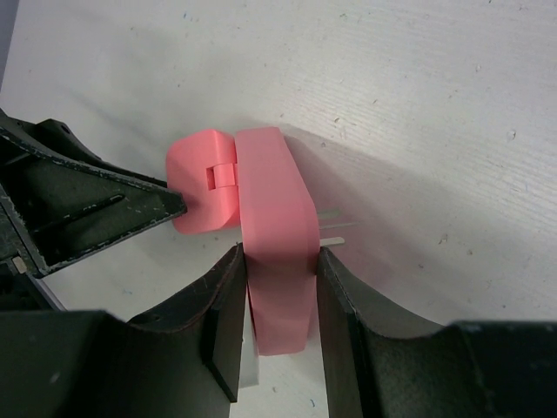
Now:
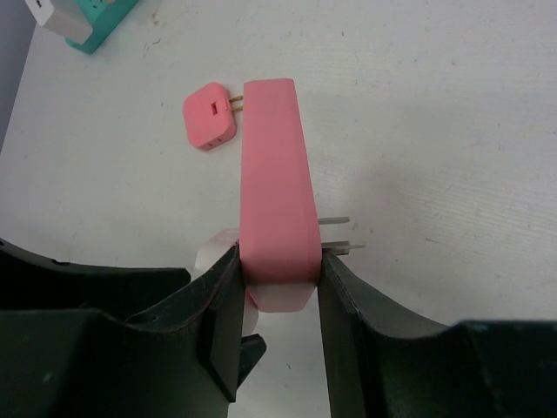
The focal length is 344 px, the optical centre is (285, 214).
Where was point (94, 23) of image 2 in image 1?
out of view
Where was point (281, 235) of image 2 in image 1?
moved
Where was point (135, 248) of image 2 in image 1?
hidden
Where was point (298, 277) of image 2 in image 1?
moved
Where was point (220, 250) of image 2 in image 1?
moved
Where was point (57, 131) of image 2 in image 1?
[63, 43]
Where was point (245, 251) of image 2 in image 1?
moved
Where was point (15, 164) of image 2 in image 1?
[20, 78]
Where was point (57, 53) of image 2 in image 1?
out of view
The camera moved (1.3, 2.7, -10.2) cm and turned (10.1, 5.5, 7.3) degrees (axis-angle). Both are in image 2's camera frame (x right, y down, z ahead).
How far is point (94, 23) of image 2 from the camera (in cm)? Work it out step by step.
Same point in image 1: out of view, so can't triangulate
Estimated depth ~ 45.9 cm
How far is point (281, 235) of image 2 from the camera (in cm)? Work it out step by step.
Same point in image 1: it moved, so can't triangulate
Estimated depth ~ 12.5 cm
